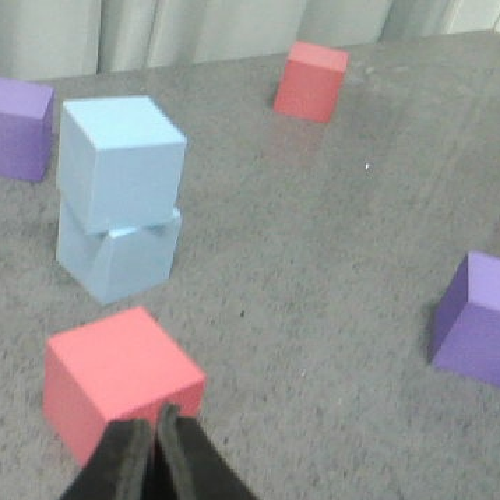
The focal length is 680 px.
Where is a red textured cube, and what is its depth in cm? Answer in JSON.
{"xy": [310, 84], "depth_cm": 72.9}
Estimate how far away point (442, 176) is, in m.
0.684
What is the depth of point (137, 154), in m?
0.402
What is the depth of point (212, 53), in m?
0.871
